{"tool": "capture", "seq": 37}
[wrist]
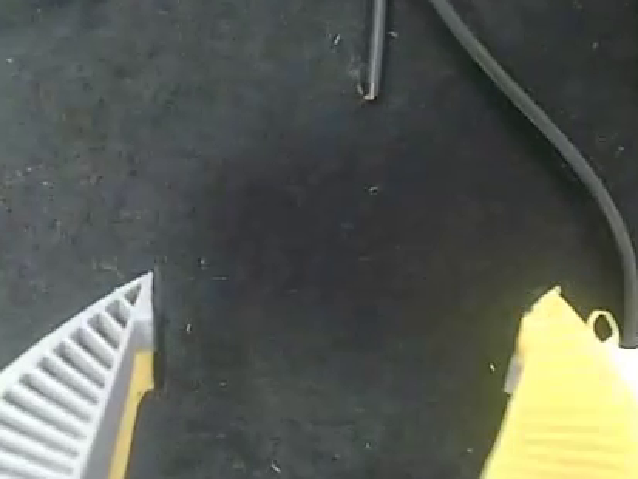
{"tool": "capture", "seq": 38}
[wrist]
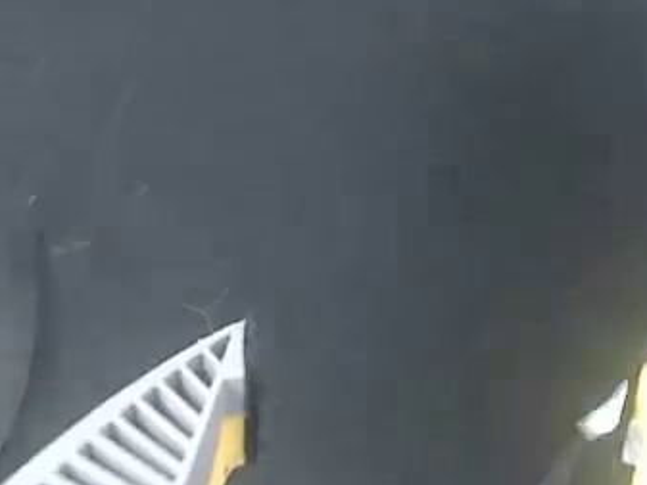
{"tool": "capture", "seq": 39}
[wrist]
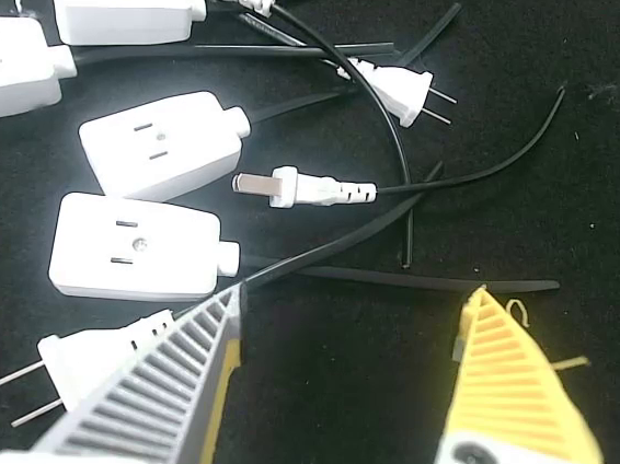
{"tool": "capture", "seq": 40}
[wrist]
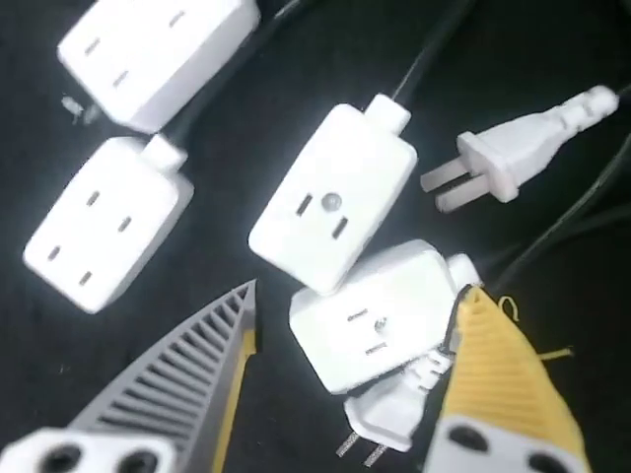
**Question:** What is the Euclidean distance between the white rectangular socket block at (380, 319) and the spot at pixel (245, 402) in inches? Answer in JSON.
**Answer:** {"estimate_in": 2.6}

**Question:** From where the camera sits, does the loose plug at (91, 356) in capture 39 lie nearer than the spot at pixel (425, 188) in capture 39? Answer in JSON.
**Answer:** {"estimate": true}

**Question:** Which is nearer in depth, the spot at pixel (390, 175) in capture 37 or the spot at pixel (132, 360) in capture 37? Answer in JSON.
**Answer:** {"estimate": "spot at pixel (132, 360) in capture 37"}

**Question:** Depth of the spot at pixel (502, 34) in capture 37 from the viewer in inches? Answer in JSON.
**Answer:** {"estimate_in": 5.6}

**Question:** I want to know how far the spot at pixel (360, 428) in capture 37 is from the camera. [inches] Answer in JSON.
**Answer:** {"estimate_in": 6.1}

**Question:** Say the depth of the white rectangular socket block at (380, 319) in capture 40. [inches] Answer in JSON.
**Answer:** {"estimate_in": 5.0}

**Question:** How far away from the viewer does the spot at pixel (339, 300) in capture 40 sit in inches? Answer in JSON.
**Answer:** {"estimate_in": 4.9}

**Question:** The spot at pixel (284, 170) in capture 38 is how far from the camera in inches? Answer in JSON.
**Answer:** {"estimate_in": 12.2}

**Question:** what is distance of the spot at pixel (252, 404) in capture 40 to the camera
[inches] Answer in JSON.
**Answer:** {"estimate_in": 6.4}

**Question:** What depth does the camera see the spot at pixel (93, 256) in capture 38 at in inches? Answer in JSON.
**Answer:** {"estimate_in": 12.0}

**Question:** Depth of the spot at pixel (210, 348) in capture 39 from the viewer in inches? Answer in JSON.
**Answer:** {"estimate_in": 4.1}

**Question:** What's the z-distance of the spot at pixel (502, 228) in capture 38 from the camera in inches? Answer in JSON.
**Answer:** {"estimate_in": 12.3}

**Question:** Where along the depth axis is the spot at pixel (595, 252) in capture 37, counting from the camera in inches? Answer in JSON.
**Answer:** {"estimate_in": 6.1}

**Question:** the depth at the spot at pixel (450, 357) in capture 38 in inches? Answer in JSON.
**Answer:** {"estimate_in": 12.0}

